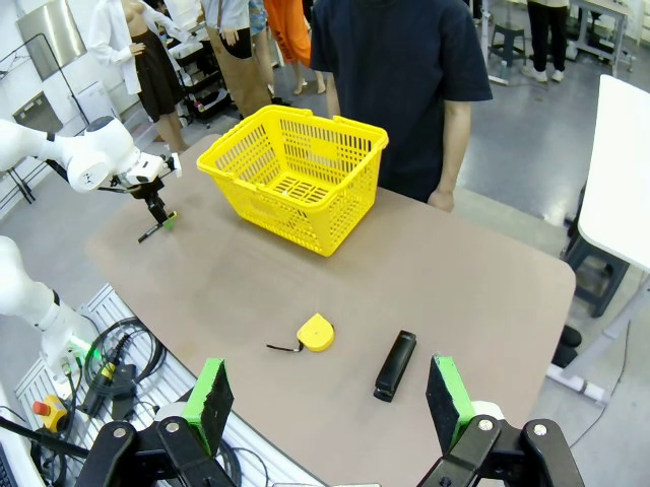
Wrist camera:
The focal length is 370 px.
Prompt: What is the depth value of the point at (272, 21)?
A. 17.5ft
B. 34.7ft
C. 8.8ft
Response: C

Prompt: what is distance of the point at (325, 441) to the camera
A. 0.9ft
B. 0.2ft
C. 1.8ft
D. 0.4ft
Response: C

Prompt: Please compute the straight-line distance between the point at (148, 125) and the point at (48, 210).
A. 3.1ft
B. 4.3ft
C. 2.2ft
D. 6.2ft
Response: B

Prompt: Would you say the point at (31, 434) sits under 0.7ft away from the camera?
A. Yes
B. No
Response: B

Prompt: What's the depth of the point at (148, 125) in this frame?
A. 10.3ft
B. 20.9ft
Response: A

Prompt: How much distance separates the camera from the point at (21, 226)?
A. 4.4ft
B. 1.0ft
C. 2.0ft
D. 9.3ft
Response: D

